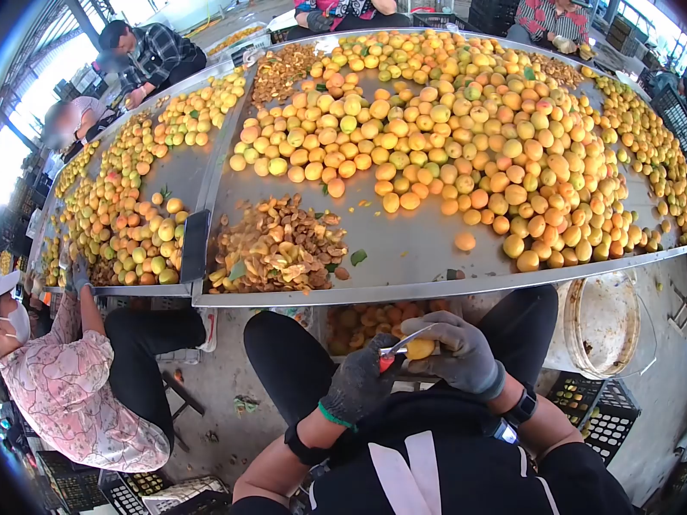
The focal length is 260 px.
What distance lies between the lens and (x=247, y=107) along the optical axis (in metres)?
0.706

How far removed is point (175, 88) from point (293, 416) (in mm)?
1435

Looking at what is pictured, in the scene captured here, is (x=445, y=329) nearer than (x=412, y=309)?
Yes

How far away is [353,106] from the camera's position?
0.553 m

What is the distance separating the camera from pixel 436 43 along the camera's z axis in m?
0.637

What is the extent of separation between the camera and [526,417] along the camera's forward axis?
23.4 cm

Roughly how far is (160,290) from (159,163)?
0.497 metres

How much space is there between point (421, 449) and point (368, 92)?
927mm

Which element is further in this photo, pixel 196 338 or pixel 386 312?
pixel 196 338

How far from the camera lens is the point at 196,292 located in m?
0.488

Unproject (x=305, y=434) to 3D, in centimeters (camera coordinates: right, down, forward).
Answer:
(-5.2, 22.6, 28.1)

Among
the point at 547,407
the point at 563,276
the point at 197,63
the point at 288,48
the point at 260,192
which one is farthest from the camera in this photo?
the point at 197,63

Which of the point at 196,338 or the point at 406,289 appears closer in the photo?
the point at 406,289

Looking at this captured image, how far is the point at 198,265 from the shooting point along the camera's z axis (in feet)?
1.639

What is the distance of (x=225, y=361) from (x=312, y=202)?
698 mm

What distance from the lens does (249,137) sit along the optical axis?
1.980 ft

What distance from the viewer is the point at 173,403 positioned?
77.6 cm

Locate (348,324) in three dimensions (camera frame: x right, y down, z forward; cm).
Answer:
(1.2, 17.5, 67.7)

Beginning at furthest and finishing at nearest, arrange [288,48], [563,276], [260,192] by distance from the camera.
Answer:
[288,48]
[260,192]
[563,276]

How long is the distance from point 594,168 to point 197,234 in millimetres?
944

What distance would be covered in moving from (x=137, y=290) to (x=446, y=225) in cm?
74.7

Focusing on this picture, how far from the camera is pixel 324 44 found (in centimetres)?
80.9

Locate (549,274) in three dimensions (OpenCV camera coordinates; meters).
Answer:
(0.401, 0.034, 0.399)
